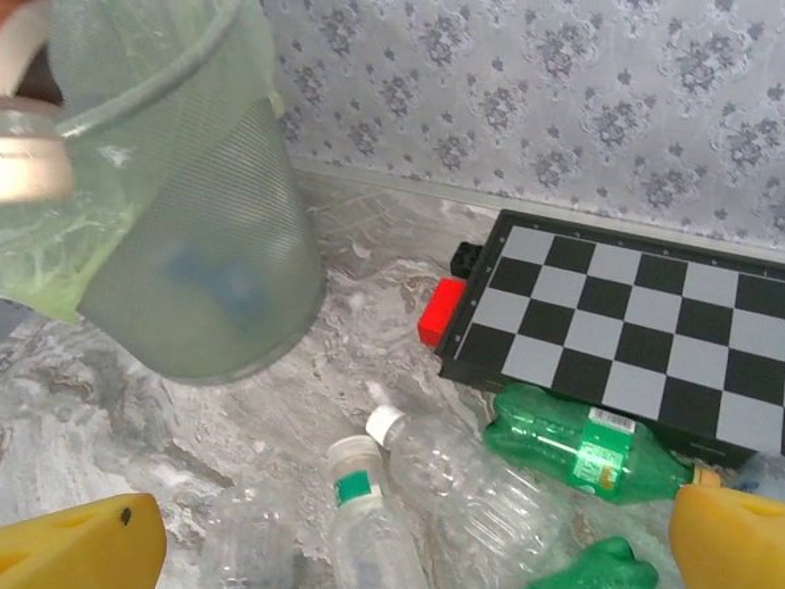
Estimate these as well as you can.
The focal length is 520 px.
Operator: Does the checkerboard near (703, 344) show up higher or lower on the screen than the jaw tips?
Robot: higher
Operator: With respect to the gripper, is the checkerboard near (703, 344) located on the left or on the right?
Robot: right
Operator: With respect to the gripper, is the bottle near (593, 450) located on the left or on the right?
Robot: right
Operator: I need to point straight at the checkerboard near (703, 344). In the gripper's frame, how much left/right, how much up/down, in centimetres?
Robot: right by 23.0 centimetres, then down by 11.9 centimetres
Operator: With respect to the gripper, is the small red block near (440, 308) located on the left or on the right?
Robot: right
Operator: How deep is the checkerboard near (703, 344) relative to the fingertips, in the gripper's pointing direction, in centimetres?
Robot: 28.9 centimetres
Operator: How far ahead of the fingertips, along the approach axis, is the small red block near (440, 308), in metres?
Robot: 0.364 metres
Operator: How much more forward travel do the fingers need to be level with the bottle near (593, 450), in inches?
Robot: 8.3 inches
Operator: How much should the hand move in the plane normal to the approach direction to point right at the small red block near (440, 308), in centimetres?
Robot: right by 2.7 centimetres, then down by 12.2 centimetres
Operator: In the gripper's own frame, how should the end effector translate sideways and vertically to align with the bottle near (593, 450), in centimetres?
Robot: right by 12.4 centimetres, then down by 16.0 centimetres
